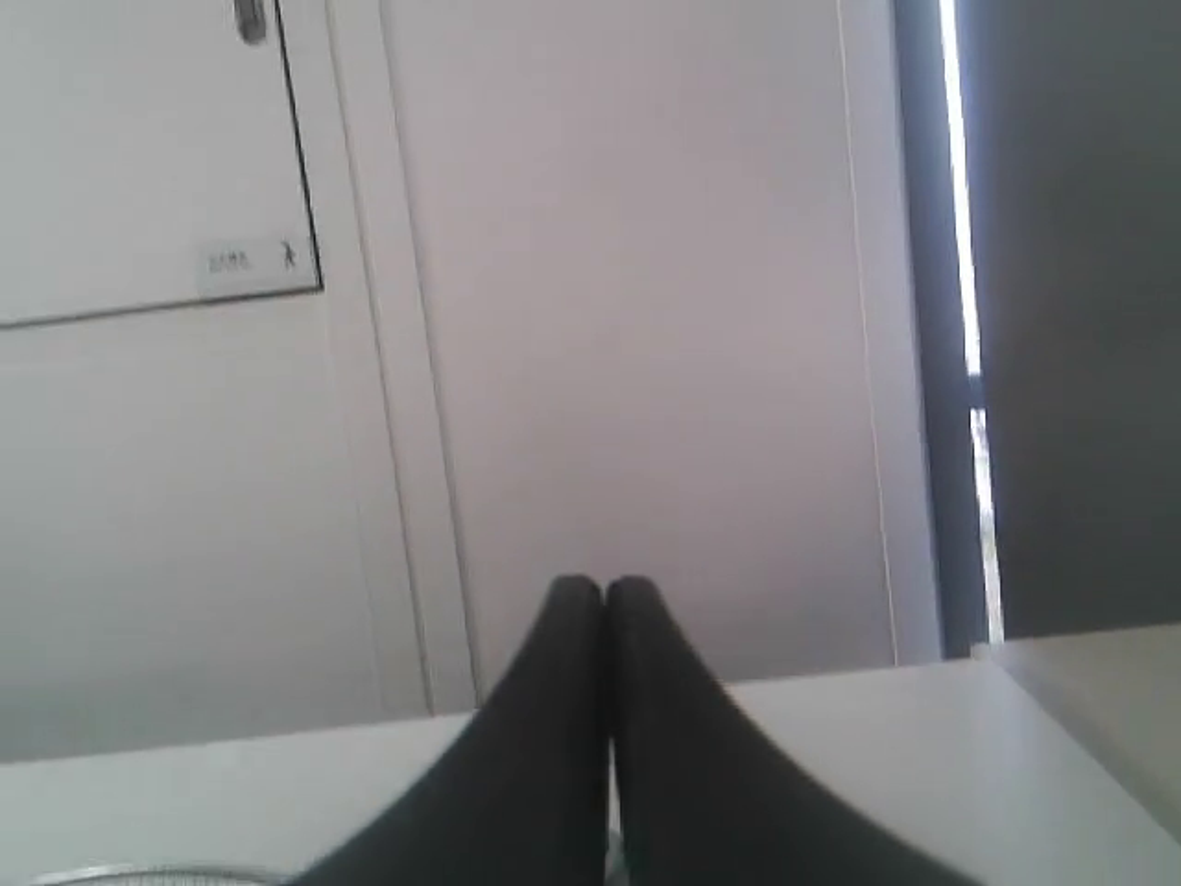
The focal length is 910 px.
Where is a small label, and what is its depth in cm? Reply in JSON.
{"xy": [235, 268], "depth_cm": 101.2}
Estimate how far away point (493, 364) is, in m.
1.017
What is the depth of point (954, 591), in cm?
104.3
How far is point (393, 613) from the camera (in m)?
1.058
